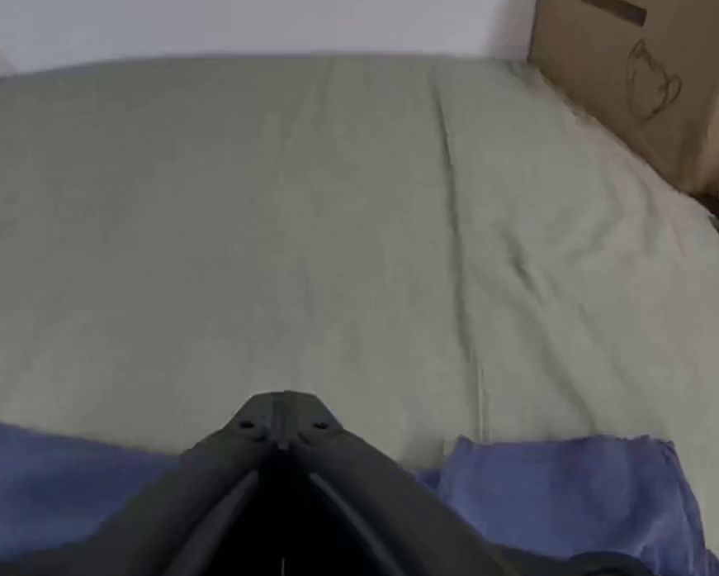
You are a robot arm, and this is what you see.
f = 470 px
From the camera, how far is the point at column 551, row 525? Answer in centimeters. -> Around 26.2cm.
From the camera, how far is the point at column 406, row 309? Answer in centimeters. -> Around 40.0cm.
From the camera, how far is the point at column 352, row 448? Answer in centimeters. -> Around 9.1cm.
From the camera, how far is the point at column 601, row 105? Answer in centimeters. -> Around 77.9cm.
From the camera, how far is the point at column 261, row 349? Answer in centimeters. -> Around 35.5cm.
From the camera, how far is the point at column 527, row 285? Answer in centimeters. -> Around 43.3cm.
